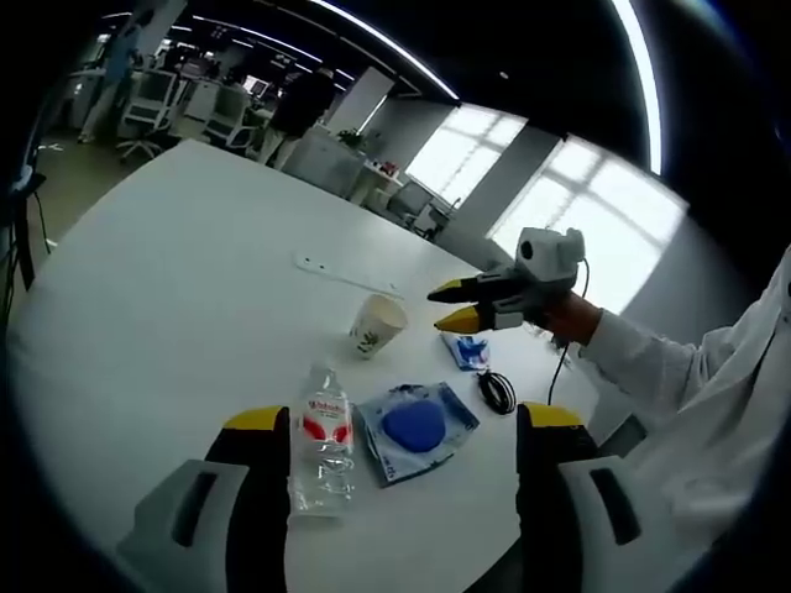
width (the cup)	6 cm.
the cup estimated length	9 cm.
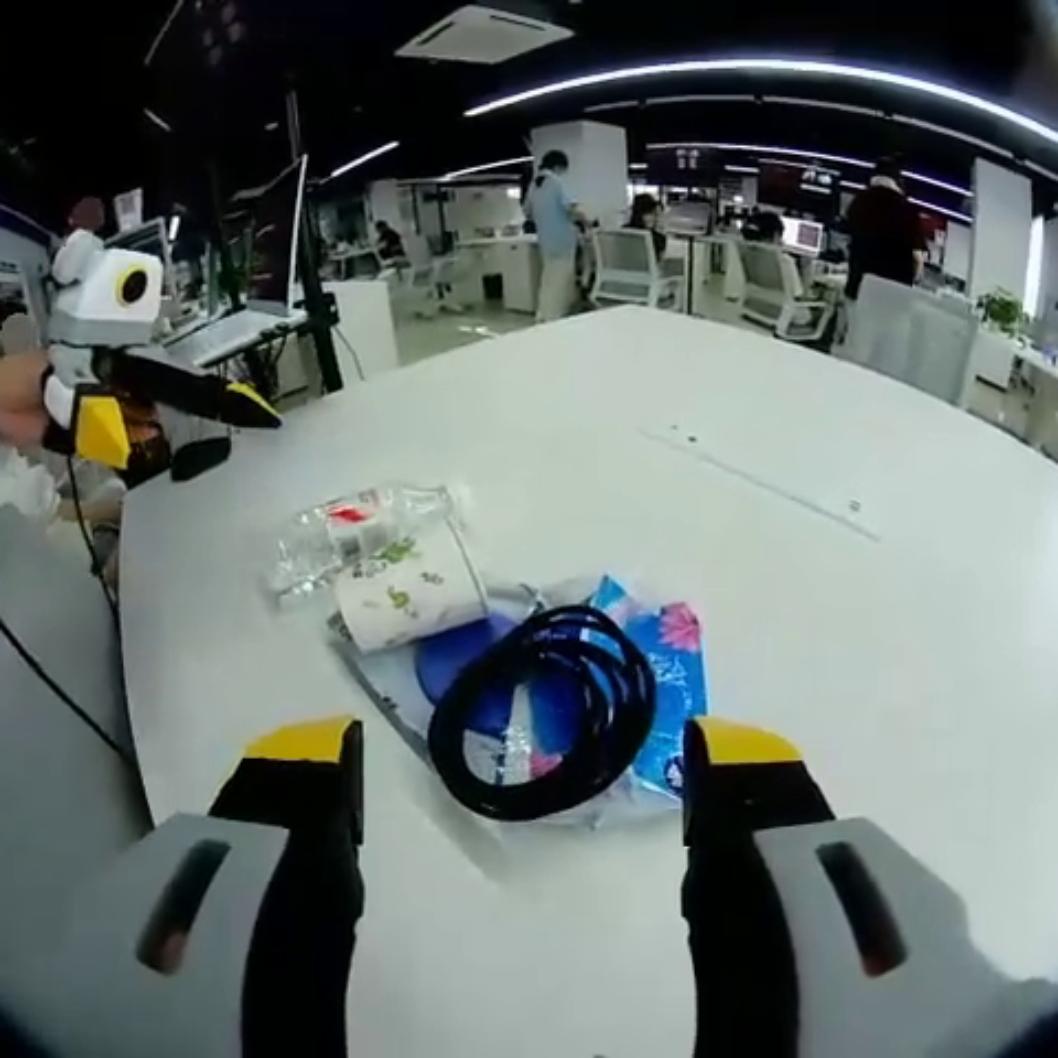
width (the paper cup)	5 cm.
